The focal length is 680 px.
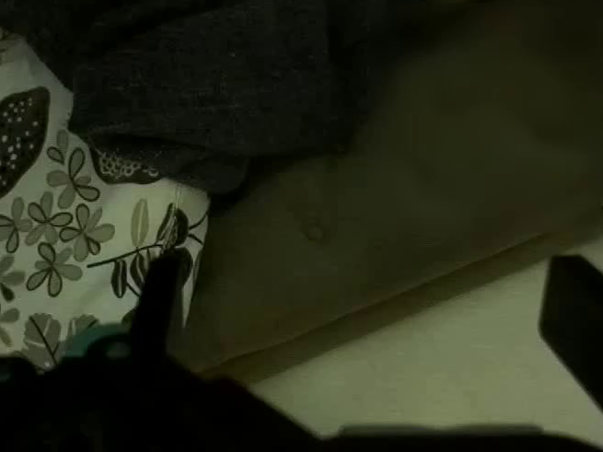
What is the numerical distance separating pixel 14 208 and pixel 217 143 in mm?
216

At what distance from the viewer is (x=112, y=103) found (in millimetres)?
593

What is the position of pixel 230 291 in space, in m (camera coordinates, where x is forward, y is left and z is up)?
(0.787, 0.084, -0.076)

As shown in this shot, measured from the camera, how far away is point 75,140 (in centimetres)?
64.9

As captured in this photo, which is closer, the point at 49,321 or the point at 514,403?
the point at 49,321

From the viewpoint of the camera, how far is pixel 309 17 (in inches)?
27.48

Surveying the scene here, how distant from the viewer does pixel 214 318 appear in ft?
2.567

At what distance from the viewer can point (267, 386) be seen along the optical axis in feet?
2.908

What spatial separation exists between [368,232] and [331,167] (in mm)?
99

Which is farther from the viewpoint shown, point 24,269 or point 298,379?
point 298,379

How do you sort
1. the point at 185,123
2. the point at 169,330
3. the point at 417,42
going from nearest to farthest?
the point at 169,330
the point at 185,123
the point at 417,42

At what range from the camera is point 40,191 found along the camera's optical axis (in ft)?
2.133

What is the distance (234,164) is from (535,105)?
402mm

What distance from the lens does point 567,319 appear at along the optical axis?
156mm

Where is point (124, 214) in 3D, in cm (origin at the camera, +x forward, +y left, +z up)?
(64.5, 17.3, 1.1)

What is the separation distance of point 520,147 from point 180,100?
43.8 cm

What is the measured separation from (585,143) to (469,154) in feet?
0.443

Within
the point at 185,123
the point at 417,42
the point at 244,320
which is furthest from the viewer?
the point at 417,42

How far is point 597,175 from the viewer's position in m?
0.850

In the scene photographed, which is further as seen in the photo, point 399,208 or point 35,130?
point 399,208

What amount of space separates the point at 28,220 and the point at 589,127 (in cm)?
65.6

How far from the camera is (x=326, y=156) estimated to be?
2.847 feet

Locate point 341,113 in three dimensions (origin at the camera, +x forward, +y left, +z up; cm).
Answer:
(83.6, -4.7, 13.9)
